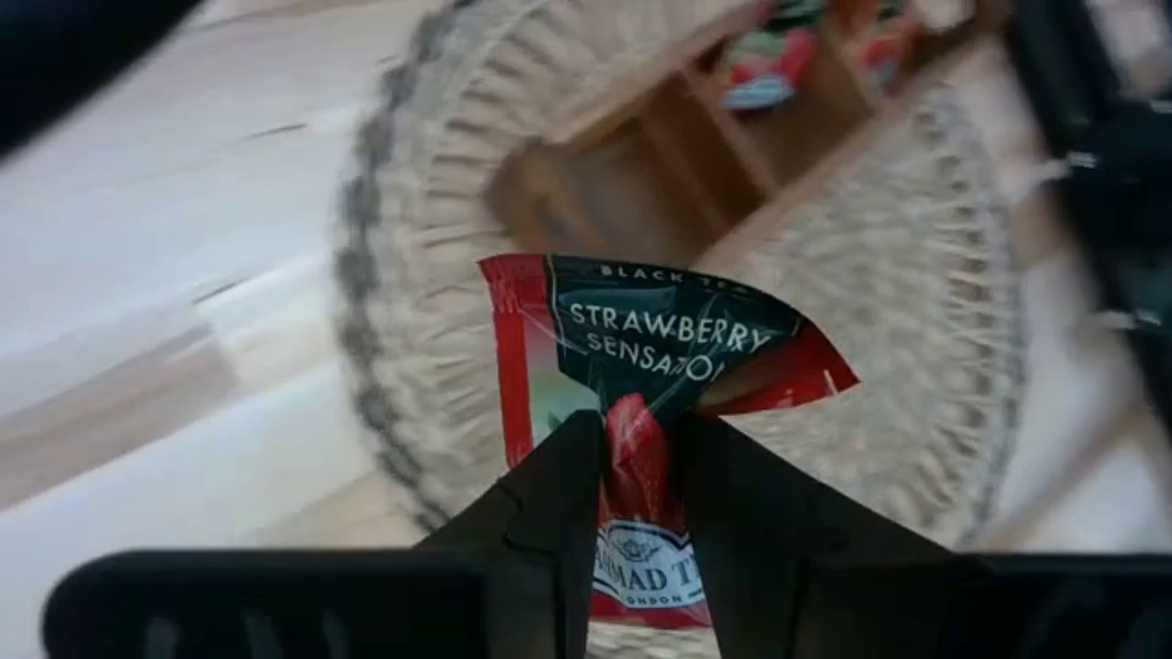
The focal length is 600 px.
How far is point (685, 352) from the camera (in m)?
0.099
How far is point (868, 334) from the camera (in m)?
0.307
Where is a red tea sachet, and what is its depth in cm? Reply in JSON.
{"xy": [625, 335], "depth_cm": 10.0}
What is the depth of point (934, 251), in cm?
33.1
